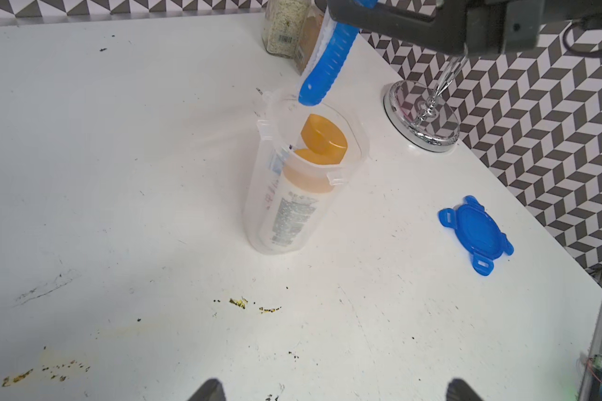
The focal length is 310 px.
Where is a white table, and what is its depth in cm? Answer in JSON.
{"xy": [39, 152], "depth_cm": 28.2}
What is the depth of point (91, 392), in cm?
21.4
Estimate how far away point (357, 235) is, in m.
0.38
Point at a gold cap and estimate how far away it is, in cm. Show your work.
Position in the image: (323, 144)
Endpoints: (300, 133), (346, 151)
Size in the image = √((346 - 300)² + (151 - 133)²) = 49 px
Actual size ≈ 3.8 cm
Depth = focal length × actual size / size in the image = 310 × 3.8 / 49 = 24.0 cm
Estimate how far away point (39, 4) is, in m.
0.36
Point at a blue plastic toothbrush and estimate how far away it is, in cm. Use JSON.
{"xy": [327, 64], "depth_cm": 20.6}
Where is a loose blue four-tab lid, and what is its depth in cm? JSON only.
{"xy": [475, 232], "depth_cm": 45.2}
